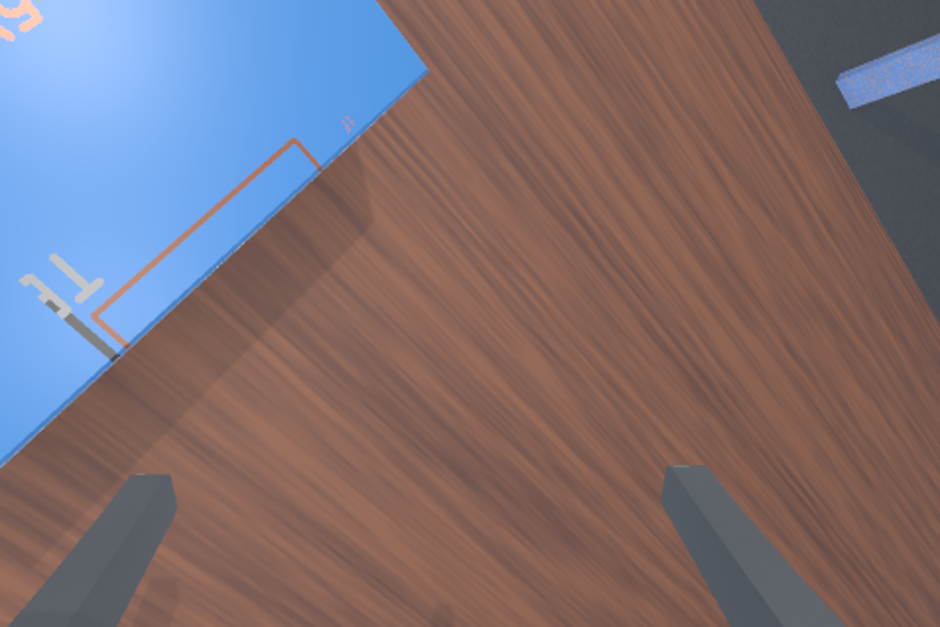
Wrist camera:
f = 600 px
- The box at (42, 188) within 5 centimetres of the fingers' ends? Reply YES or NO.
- NO
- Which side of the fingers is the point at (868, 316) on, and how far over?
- Right by 26.0 centimetres
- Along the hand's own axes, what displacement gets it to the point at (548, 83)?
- Right by 5.4 centimetres, up by 6.5 centimetres and forward by 17.9 centimetres
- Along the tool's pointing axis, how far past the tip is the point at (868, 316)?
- 23.3 centimetres
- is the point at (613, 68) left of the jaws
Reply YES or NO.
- NO
